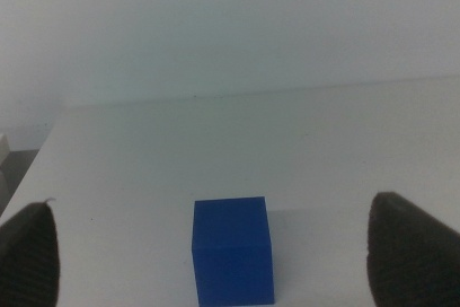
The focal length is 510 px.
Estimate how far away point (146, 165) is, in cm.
50.9
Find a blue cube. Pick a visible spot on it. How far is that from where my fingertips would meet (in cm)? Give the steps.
Where the fingertips would meet: at (212, 237), depth ≈ 11.9 cm
Blue cube: at (231, 250), depth ≈ 31.0 cm
Forward = object depth - fingertip depth = 31.0 - 11.9 = 19.1 cm
Right of the fingertips ≈ 1.8 cm
Down from the fingertips ≈ 5.7 cm
Straight-line distance = √(forward² + right² + down²) = √(19.1² + 1.8² + 5.7²) = 20.0 cm
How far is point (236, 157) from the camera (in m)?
0.505
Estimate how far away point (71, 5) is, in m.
0.586
